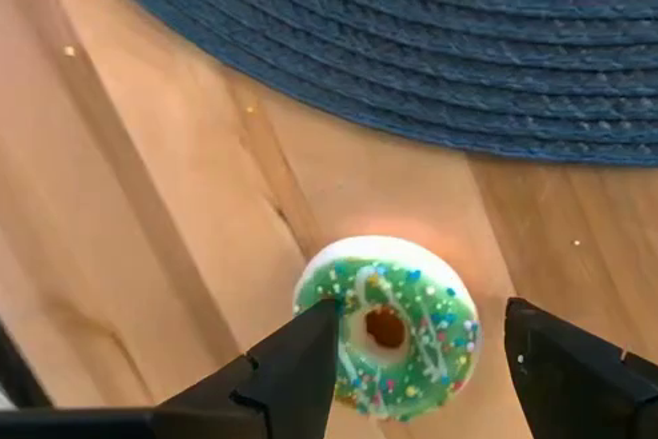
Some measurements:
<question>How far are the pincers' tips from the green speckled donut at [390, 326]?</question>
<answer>1.0 centimeters</answer>
